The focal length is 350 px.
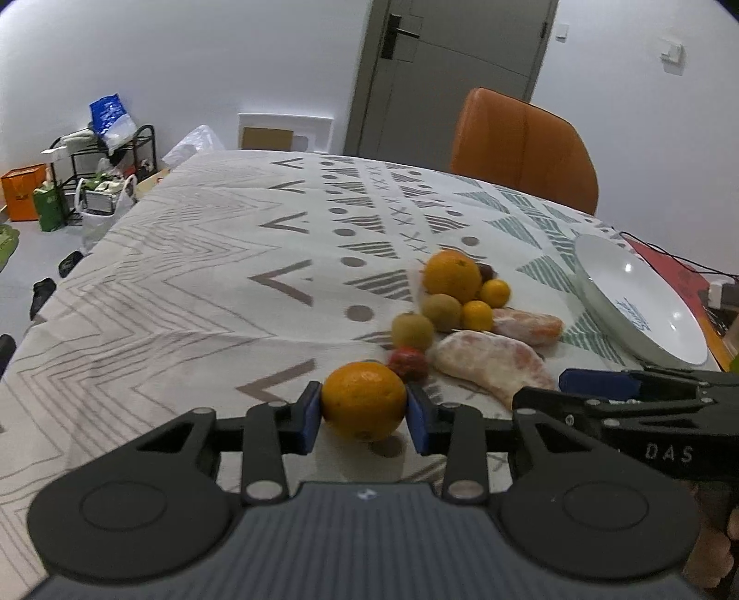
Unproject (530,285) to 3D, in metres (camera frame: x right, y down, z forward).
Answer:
(0.155, -0.022, 0.297)

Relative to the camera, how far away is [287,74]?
129.5 centimetres

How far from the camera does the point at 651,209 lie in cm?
80.4

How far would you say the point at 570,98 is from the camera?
3.687 ft

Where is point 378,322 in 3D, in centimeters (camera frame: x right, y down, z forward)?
(0.8, 1.0, 22.7)

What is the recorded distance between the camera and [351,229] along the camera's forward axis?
0.30 meters

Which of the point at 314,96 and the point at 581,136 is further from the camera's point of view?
the point at 314,96

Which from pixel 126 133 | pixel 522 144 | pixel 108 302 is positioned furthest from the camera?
pixel 126 133

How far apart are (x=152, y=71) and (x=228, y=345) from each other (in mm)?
1799

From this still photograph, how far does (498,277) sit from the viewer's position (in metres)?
0.29

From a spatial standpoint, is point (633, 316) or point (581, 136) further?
point (581, 136)

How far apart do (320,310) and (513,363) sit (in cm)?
12.9

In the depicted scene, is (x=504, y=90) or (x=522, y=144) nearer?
(x=522, y=144)

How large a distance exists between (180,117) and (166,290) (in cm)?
166.5

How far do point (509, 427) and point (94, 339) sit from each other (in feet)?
0.74

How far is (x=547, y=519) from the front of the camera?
4.6 cm

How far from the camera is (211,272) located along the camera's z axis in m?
0.23

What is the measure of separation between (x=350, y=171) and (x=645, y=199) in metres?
1.06

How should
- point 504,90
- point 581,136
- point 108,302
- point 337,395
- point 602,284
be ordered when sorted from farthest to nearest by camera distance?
point 504,90 → point 581,136 → point 602,284 → point 108,302 → point 337,395

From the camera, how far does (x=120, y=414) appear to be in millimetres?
138

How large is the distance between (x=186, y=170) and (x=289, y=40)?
4.351 feet

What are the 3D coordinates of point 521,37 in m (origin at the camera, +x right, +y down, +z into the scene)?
(0.779, -1.361, 1.184)

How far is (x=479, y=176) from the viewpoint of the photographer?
0.68 metres
